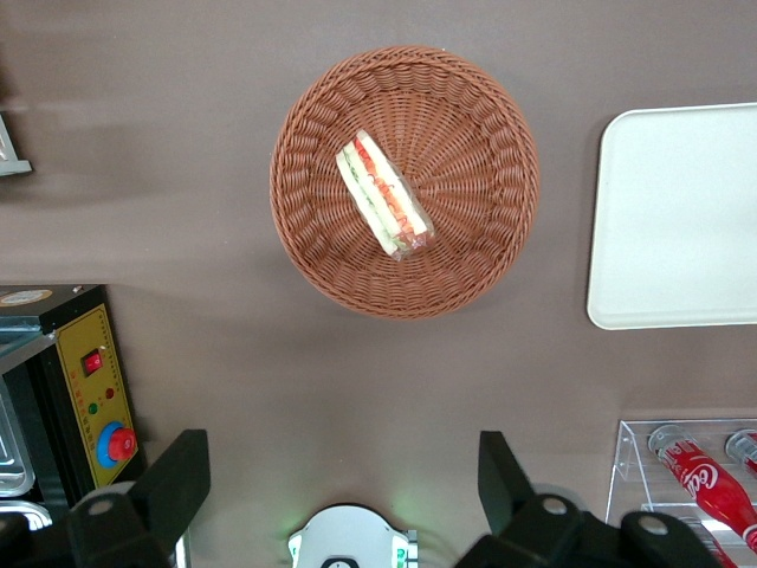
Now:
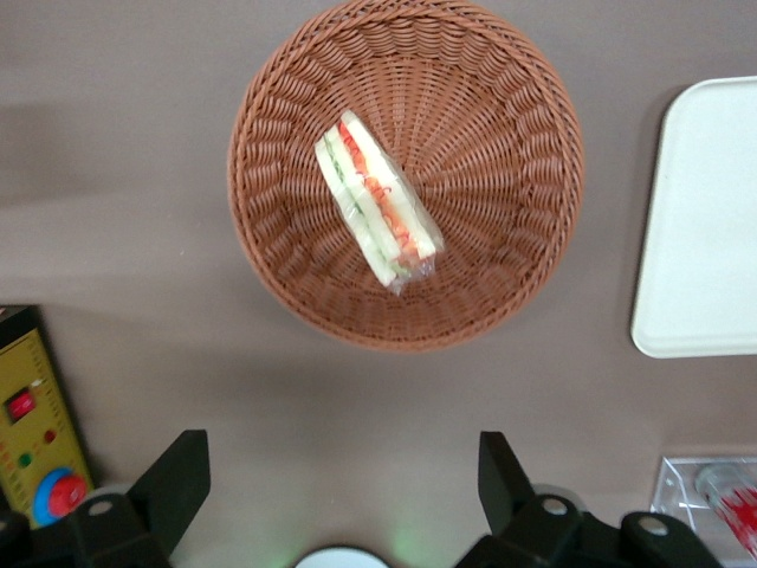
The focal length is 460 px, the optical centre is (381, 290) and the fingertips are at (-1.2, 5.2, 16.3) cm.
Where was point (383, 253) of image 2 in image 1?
[388, 231]
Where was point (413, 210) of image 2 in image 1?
[410, 200]
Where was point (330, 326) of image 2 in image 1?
[344, 297]
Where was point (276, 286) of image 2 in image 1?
[303, 265]
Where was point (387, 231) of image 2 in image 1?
[391, 215]
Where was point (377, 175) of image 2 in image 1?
[384, 176]
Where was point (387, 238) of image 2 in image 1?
[391, 220]
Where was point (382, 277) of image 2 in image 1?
[387, 249]
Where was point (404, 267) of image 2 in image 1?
[403, 241]
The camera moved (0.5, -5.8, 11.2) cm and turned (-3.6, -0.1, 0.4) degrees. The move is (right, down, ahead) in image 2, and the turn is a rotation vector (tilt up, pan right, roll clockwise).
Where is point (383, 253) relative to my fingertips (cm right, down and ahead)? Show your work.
Same point in image 1: (388, 231)
Lens distortion: small
Corrected for the turn = (388, 231) rotated by (3.6, 0.1, -0.4) degrees = (388, 201)
Shift in y = 201 − 253 = -52 px
Pixels from centre = 201 − 290 = -89 px
Depth = (focal length × move down − pixels from centre × move ahead) ÷ shift = (460 × (-5.8) − (-89) × 11.2) ÷ (-52) = (-2668 − (-996.8)) ÷ (-52) = -1671.2 ÷ (-52) = 32.1 cm
Right of the camera = (x − centre x) × depth ÷ focal length = (383 − 381) × 32.1 ÷ 460 = 0.1 cm
Down from the camera = (y − centre y) × depth ÷ focal length = (253 − 290) × 32.1 ÷ 460 = -2.6 cm
Offset = (right, down, depth) − fingertips = (0.1, -2.6, 32.1) − (-1.2, 5.2, 16.3) = (1.3, -7.8, 15.8) cm
Would the fingertips close on that exact spot? no
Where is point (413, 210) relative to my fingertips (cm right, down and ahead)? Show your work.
Same point in image 1: (410, 200)
Lens distortion: small
Corrected for the turn = (410, 200) rotated by (3.6, 0.1, -0.4) degrees = (410, 169)
Shift in y = 169 − 210 = -41 px
Pixels from centre = 169 − 290 = -121 px
Depth = (focal length × move down − pixels from centre × move ahead) ÷ shift = (460 × (-5.8) − (-121) × 11.2) ÷ (-41) = (-2668 − (-1355.2)) ÷ (-41) = -1312.8 ÷ (-41) = 32.0 cm
Right of the camera = (x − centre x) × depth ÷ focal length = (413 − 381) × 32.0 ÷ 460 = 2.2 cm
Down from the camera = (y − centre y) × depth ÷ focal length = (210 − 290) × 32.0 ÷ 460 = -5.6 cm
Offset = (right, down, depth) − fingertips = (2.2, -5.6, 32.0) − (-1.2, 5.2, 16.3) = (3.4, -10.8, 15.7) cm
Would the fingertips close on that exact spot? no
